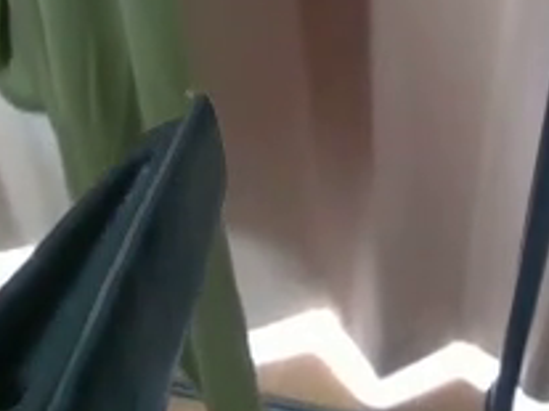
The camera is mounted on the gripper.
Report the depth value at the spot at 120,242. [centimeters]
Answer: 9.8cm.
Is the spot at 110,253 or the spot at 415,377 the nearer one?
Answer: The spot at 110,253.
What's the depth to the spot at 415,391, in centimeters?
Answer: 105.6cm.
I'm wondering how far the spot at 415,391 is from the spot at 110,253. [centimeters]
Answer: 100.4cm.
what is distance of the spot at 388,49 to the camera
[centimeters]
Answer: 75.5cm.
